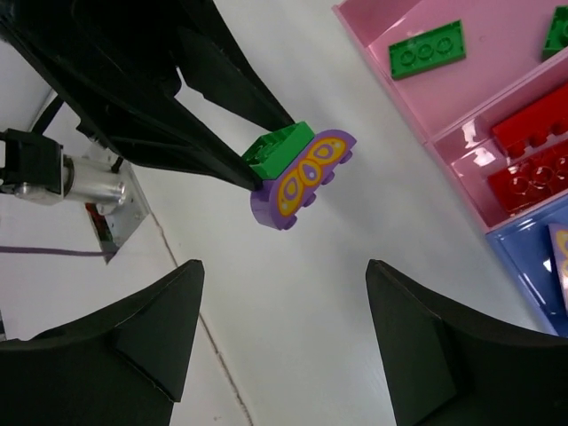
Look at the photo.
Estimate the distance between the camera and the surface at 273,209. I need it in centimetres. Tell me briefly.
17.1 centimeters or so.
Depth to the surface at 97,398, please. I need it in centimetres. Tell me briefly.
The camera is 6.7 centimeters from the surface at 97,398.
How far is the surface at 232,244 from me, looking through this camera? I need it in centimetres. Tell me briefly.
Somewhere near 42.8 centimeters.
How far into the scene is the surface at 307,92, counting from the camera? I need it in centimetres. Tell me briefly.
Depth: 38.9 centimeters.
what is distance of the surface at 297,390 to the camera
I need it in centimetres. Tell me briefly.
Depth: 36.5 centimeters.
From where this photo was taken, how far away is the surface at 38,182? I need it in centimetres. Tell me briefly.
Depth: 43.1 centimeters.
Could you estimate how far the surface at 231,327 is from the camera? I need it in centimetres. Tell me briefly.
Roughly 41.8 centimeters.
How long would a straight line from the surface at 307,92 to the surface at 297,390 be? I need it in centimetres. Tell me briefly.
Roughly 32.2 centimeters in a straight line.
